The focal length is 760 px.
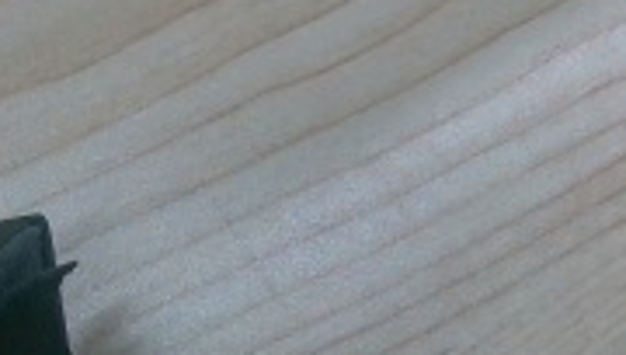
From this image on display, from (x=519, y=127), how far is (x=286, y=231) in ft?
0.127

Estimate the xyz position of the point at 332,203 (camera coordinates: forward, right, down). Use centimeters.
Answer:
(10.9, 0.3, 0.4)

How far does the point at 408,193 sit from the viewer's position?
0.110m

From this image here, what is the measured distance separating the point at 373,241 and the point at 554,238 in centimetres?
2.6

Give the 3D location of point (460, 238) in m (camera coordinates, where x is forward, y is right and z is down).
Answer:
(0.106, 0.021, 0.009)

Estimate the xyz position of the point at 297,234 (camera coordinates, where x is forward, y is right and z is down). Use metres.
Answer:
(0.107, -0.002, 0.008)

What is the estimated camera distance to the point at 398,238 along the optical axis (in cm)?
10.6

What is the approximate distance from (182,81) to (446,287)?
51 mm

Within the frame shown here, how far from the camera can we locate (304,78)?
11.9 centimetres

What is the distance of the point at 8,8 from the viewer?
0.127m

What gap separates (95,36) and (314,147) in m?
0.040

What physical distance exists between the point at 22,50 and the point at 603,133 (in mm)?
91

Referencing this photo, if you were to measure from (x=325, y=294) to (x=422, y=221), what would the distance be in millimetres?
18

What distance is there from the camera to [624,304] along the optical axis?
101 mm

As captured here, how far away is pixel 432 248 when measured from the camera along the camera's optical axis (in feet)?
0.346

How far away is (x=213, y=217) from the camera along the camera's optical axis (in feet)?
0.357

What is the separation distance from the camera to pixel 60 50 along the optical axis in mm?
123

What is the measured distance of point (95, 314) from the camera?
103mm
